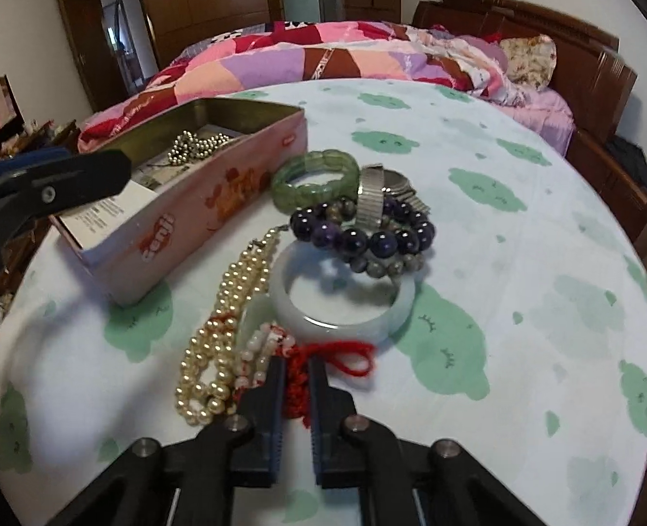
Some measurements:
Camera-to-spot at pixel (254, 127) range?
Approx. 26.7 centimetres
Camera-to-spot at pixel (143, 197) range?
Approx. 21.5 centimetres
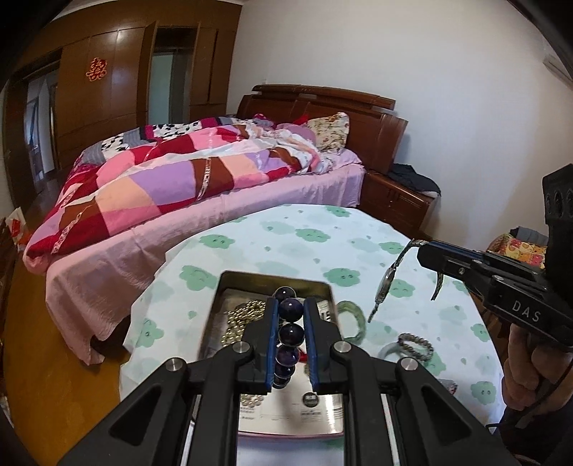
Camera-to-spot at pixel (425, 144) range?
Approx. 136.9 centimetres
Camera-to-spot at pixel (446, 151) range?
Approx. 126.4 centimetres
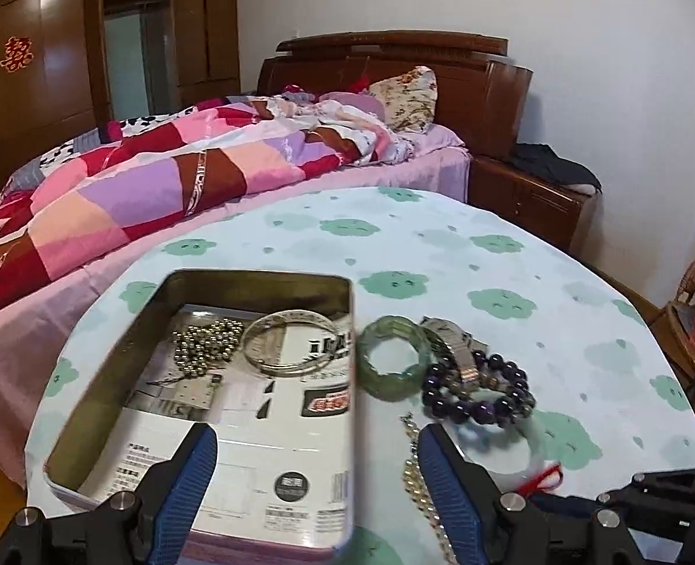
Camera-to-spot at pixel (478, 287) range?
Approx. 34.5 centimetres
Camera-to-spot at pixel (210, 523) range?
Approx. 14.2 centimetres
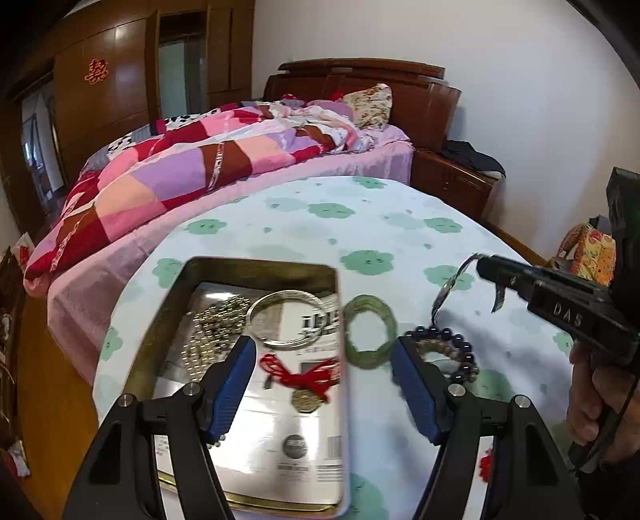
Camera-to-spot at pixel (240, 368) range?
Approx. 9.4 centimetres
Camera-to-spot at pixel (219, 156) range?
Approx. 74.0 centimetres
